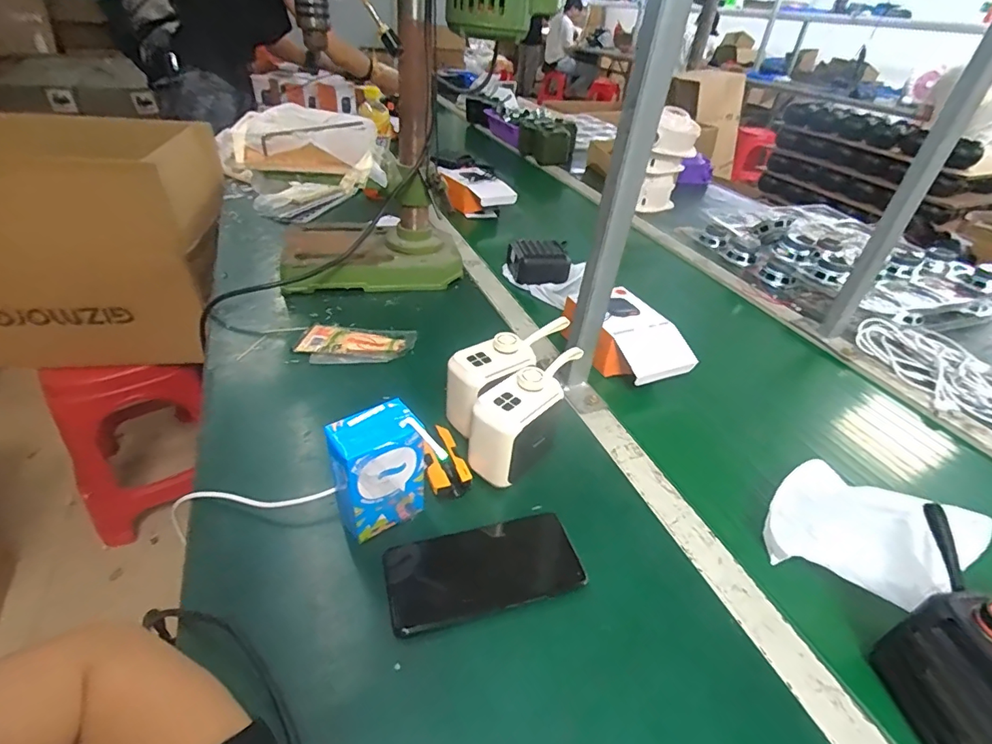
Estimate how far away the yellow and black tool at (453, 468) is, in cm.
47.3
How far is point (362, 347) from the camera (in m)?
0.63
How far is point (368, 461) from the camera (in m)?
0.38
